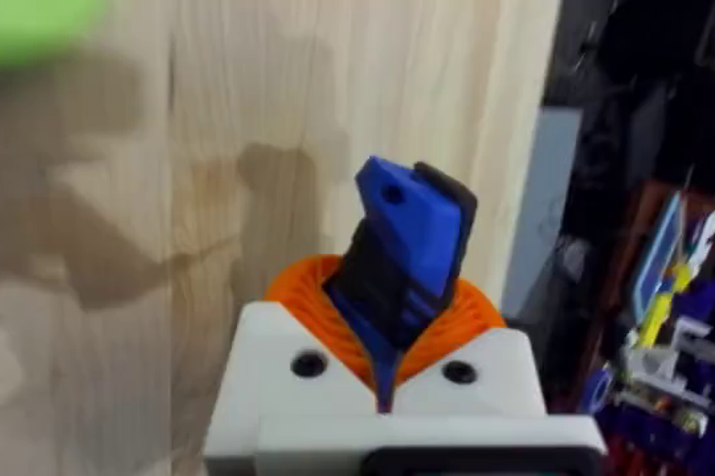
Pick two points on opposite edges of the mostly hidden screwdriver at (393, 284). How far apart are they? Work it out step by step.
Actual span ≈ 4.2 cm
Opposite edges: (338, 268), (451, 302)
Span in pixels = √((451 - 338)² + (302 - 268)²) = 118 px
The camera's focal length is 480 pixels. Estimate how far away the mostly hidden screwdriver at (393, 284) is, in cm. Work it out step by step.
Distance = focal length · actual span / span in pixels = 480 · 4.2 / 118 = 17.1 cm
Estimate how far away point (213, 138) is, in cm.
20.8
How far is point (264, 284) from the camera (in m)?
0.249
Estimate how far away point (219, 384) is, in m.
0.244
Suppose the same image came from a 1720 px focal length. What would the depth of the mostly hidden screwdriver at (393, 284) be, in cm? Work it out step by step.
Distance = focal length · actual span / span in pixels = 1720 · 4.2 / 118 = 61.2 cm
